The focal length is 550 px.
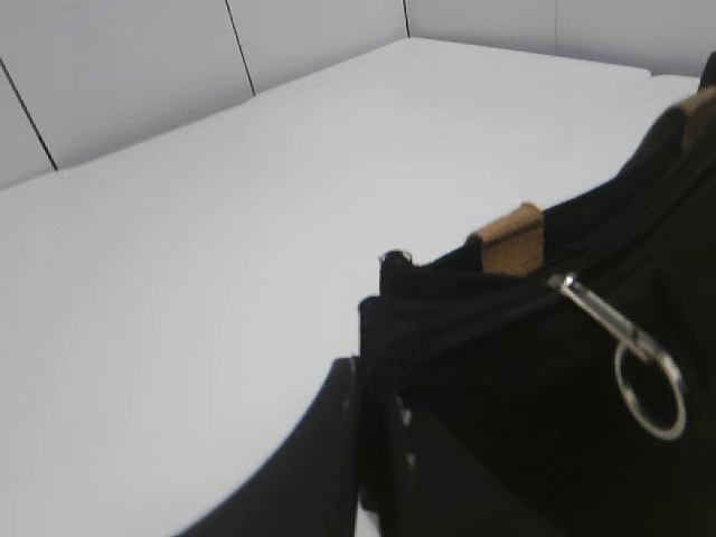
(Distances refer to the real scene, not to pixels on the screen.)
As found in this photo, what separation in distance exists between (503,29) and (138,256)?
672 millimetres

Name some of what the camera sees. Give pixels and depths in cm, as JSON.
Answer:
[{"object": "zip track", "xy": [373, 377], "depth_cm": 10.4}]

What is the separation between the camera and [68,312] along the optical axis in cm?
50.0

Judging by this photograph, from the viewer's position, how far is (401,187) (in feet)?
1.839

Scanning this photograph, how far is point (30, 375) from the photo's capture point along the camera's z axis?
0.436 m

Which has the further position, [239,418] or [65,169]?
[65,169]

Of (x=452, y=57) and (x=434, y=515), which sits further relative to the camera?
(x=452, y=57)

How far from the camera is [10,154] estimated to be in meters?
0.797

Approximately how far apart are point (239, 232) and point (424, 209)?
0.189 meters

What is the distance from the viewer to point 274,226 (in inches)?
21.68

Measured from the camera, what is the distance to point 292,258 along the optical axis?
0.494m

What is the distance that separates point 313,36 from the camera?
0.977 meters

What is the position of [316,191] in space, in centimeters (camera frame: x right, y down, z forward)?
(-4.9, -6.7, 59.6)

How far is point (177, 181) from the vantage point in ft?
2.320

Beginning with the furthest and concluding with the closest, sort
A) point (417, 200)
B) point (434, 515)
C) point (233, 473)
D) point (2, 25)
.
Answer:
point (2, 25)
point (417, 200)
point (233, 473)
point (434, 515)

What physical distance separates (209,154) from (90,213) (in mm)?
171

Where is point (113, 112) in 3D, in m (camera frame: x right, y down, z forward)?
(-0.381, -0.216, 0.851)

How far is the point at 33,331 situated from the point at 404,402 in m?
0.492
